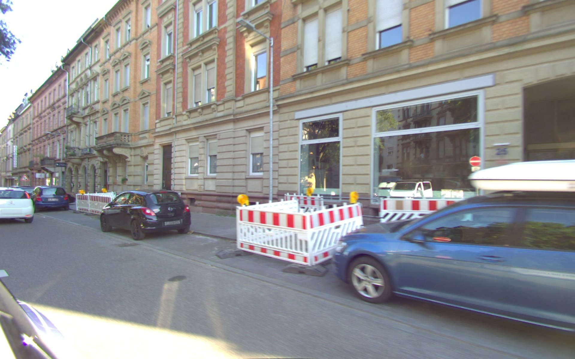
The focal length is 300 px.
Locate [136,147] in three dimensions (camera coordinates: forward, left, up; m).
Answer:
(20.91, 10.25, 2.13)

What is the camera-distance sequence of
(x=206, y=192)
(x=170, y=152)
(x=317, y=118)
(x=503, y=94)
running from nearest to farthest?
(x=503, y=94) < (x=317, y=118) < (x=206, y=192) < (x=170, y=152)

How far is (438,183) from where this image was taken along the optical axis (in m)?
12.8

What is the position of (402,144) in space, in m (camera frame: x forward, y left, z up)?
(15.17, -6.06, 1.67)

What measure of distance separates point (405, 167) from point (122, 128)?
20314 mm

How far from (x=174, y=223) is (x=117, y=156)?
16713 mm

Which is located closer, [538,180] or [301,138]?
[538,180]

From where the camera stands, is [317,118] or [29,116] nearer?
[317,118]

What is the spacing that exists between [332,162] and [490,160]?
7666 millimetres

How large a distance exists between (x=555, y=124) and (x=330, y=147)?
8095 millimetres

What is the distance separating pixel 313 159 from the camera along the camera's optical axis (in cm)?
1328

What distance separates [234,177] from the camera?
45.5ft

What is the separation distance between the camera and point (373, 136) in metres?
9.37

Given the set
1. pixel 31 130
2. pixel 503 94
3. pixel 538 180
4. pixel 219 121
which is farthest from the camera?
pixel 31 130

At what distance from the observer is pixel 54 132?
125 ft

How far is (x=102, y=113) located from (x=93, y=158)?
4.38 meters

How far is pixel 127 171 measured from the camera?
75.3 feet

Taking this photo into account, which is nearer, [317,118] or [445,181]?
[317,118]

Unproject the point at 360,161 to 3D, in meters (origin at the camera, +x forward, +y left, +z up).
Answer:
(9.62, -2.50, 0.54)

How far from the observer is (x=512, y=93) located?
23.1 feet

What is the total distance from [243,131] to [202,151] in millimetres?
3232

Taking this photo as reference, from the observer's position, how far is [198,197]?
1560 cm

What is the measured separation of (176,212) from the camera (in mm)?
9258
